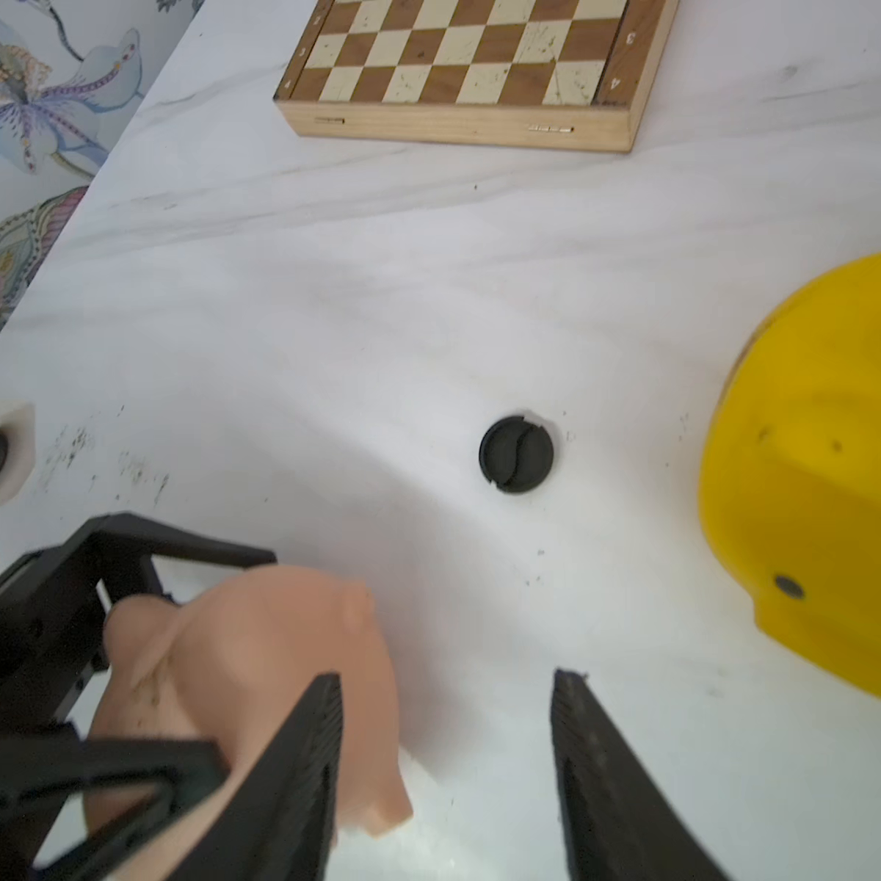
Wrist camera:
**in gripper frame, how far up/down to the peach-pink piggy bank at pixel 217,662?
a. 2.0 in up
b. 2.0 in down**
b

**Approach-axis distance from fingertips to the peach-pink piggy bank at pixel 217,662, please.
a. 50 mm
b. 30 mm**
a

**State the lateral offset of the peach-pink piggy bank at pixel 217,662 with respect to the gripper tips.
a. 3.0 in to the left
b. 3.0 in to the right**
a

